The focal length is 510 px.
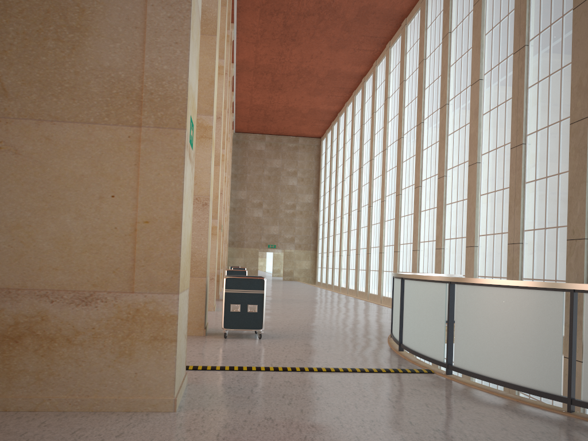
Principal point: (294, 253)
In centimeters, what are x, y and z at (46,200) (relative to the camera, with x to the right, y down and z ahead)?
(-302, -66, 620)

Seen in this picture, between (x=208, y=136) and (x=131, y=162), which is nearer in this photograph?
(x=131, y=162)

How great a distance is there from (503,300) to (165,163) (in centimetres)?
543

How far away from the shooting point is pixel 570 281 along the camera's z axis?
15.0m

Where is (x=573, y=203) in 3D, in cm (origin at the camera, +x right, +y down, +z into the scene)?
(828, -149, 1503)

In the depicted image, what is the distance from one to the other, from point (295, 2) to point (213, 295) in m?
19.7

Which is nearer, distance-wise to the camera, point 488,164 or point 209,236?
point 209,236

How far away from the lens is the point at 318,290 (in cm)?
3869

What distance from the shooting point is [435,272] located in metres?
25.1

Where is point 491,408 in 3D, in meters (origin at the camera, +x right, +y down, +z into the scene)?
(2.72, 2.13, 7.01)

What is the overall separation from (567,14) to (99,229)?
641 inches

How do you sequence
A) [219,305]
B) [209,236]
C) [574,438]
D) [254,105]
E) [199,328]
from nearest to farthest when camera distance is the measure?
[574,438]
[199,328]
[209,236]
[219,305]
[254,105]

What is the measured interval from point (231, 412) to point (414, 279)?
5.54m

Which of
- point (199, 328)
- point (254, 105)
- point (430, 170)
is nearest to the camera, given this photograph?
point (199, 328)

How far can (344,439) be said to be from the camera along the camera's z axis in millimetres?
5516

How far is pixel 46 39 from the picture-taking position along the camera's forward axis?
245 inches

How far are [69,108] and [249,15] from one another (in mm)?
28649

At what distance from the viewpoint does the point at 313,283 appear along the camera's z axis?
6107 centimetres

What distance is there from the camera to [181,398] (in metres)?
6.93

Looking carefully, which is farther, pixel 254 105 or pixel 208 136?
pixel 254 105

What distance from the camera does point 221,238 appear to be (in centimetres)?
2610

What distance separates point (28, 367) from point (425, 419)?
193 inches

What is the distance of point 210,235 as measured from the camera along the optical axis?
14.0 metres
